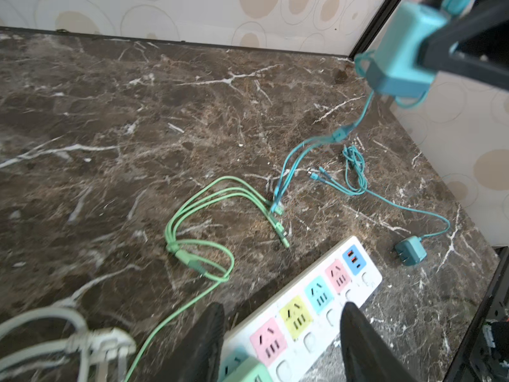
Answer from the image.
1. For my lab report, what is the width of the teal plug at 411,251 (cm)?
4.8 centimetres
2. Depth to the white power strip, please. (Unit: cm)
24.7 centimetres
